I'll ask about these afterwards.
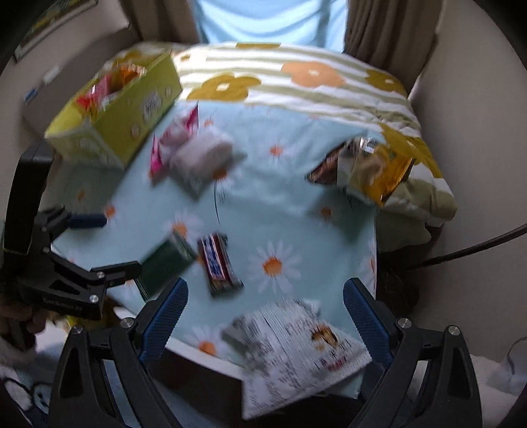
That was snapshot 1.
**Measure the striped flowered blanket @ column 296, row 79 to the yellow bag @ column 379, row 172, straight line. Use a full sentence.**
The real-world distance between the striped flowered blanket @ column 296, row 79 and the yellow bag @ column 379, row 172 is approximately 73.0 centimetres.

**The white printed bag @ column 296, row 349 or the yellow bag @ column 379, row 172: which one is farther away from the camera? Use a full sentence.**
Between the white printed bag @ column 296, row 349 and the yellow bag @ column 379, row 172, the greater distance from the camera belongs to the yellow bag.

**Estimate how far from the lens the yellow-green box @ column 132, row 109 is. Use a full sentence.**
By my estimate, the yellow-green box @ column 132, row 109 is 25.4 centimetres from the camera.

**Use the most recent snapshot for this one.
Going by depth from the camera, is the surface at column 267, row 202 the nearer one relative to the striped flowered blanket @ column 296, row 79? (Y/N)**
Y

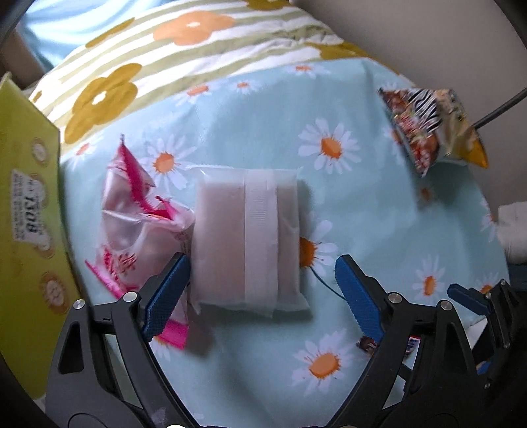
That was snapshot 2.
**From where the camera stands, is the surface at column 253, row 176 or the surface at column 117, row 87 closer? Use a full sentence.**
Between the surface at column 253, row 176 and the surface at column 117, row 87, the one that comes first in depth is the surface at column 253, row 176.

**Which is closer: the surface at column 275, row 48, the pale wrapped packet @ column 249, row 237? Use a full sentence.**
Between the pale wrapped packet @ column 249, row 237 and the surface at column 275, row 48, the nearer to the camera turns out to be the pale wrapped packet @ column 249, row 237.

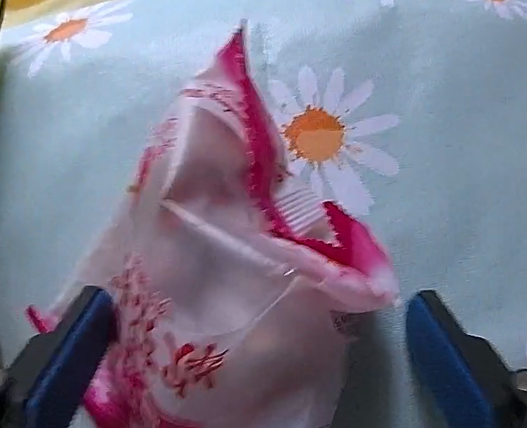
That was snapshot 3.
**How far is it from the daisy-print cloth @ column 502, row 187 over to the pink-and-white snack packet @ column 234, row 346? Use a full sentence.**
The real-world distance between the daisy-print cloth @ column 502, row 187 and the pink-and-white snack packet @ column 234, row 346 is approximately 10.1 centimetres.

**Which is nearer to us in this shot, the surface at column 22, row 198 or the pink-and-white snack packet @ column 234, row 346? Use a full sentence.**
Comparing the surface at column 22, row 198 and the pink-and-white snack packet @ column 234, row 346, the smaller distance from the camera belongs to the pink-and-white snack packet @ column 234, row 346.

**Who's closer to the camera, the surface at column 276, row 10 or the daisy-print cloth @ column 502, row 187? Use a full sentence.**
Of the two, the surface at column 276, row 10 and the daisy-print cloth @ column 502, row 187, the one nearest the camera is the daisy-print cloth @ column 502, row 187.

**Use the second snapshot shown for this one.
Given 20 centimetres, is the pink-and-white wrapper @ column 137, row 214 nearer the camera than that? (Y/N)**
Y

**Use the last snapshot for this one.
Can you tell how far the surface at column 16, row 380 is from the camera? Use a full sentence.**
From the lens, the surface at column 16, row 380 is about 7.0 centimetres away.

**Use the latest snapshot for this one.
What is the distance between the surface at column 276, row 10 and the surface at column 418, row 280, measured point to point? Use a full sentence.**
The distance separating the surface at column 276, row 10 and the surface at column 418, row 280 is roughly 11.5 centimetres.

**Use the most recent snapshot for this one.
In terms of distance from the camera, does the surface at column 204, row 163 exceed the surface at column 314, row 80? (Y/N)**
N

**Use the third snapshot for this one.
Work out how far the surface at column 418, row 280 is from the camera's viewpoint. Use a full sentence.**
The range from the camera to the surface at column 418, row 280 is 11.9 centimetres.

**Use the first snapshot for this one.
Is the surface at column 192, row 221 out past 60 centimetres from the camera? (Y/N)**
N

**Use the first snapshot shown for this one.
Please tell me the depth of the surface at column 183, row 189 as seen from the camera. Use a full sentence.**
The z-distance from the camera to the surface at column 183, row 189 is 28.3 centimetres.

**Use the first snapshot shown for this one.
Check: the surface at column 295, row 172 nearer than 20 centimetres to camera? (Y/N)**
N

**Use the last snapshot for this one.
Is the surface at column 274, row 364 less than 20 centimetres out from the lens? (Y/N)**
Y

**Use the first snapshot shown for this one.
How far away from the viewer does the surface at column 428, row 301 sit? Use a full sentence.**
The depth at the surface at column 428, row 301 is 50.0 centimetres.

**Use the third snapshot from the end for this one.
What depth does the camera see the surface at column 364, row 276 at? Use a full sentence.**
The surface at column 364, row 276 sits 18.0 centimetres from the camera.

